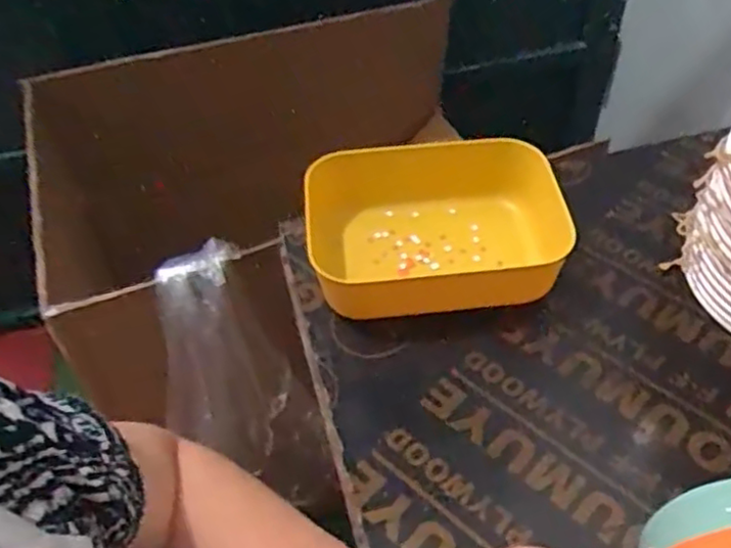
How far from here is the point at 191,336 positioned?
2.407 feet

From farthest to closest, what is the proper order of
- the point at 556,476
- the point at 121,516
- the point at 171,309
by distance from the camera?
the point at 171,309
the point at 556,476
the point at 121,516

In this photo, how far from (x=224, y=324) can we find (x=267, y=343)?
0.05 m

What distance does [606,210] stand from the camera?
1.881ft

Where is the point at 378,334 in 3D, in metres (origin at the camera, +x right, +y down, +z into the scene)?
(0.010, 0.045, 0.507)

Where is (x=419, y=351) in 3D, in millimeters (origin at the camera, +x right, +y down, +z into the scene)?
(39, 56, 496)

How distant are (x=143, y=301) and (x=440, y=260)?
1.085 ft

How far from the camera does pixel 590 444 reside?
440 mm

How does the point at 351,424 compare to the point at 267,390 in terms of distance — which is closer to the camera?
the point at 351,424

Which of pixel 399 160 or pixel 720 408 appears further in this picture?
pixel 399 160

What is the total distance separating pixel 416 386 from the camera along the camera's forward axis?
0.47 metres

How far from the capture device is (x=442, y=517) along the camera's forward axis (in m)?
0.42

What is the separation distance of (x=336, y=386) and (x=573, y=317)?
182 millimetres

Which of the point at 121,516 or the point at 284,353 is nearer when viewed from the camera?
the point at 121,516

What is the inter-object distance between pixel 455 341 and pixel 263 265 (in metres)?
0.30

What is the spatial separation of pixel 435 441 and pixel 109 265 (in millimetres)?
495

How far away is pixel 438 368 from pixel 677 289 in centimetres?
19.9

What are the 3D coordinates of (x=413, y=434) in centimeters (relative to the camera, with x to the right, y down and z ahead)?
(3.2, 10.5, 45.2)

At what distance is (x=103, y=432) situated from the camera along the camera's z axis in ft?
1.13

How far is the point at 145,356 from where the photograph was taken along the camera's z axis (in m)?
0.74

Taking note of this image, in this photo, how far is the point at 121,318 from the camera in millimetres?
718

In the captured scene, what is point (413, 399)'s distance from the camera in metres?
0.47

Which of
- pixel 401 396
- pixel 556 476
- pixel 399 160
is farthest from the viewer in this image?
pixel 399 160
